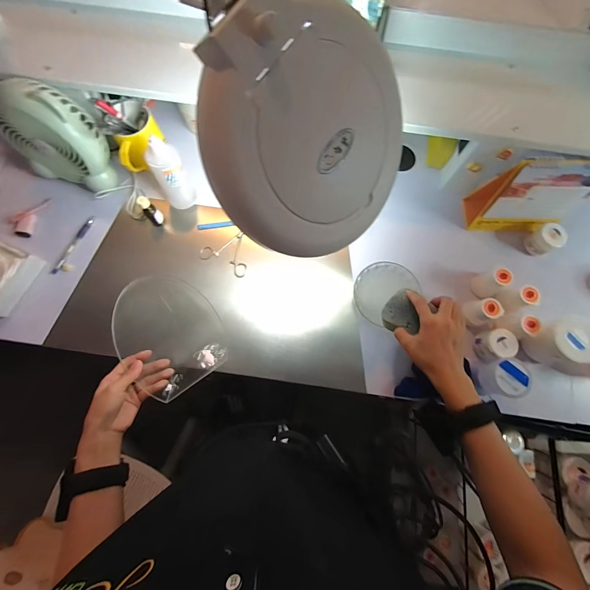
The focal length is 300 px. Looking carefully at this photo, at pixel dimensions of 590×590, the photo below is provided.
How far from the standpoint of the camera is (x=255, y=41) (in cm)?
21.7

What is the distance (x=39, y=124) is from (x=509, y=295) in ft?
2.873

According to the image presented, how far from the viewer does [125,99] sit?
581 millimetres

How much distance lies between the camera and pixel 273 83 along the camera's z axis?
23.8 cm

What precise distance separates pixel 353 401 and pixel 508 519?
325mm

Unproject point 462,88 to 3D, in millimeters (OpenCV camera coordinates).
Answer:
(380, -468, 679)

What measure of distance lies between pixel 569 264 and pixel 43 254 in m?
1.076

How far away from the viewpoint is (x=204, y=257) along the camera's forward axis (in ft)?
1.975

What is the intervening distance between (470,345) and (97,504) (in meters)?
0.623

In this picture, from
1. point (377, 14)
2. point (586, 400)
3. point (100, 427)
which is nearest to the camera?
point (100, 427)

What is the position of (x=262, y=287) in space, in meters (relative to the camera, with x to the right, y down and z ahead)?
(-0.068, -0.015, 0.622)

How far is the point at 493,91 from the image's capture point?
67.0 cm

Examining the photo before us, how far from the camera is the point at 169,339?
1.614ft

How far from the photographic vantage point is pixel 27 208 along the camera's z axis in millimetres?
639

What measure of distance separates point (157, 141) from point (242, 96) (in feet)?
1.162

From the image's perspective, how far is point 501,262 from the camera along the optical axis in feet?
2.123

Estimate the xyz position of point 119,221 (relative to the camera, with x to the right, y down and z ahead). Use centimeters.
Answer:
(-37.2, -15.7, 63.4)

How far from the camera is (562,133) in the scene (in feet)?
2.214

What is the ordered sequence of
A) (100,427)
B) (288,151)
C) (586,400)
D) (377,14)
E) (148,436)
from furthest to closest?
(148,436) → (586,400) → (377,14) → (100,427) → (288,151)

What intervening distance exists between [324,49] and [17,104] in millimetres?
536

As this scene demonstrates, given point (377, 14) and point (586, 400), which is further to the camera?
point (586, 400)

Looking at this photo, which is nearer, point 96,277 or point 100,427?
point 100,427
